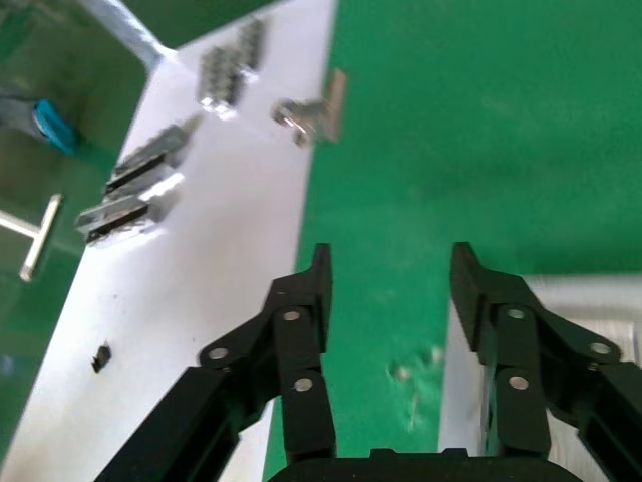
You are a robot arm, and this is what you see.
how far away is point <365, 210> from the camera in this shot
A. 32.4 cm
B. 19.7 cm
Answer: A
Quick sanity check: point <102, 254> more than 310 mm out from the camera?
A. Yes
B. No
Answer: A
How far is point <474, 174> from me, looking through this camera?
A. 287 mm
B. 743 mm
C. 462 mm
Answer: A
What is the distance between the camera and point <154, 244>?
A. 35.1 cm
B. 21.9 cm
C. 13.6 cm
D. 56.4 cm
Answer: D
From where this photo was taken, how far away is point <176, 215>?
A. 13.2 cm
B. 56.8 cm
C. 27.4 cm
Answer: B
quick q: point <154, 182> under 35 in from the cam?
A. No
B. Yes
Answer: B
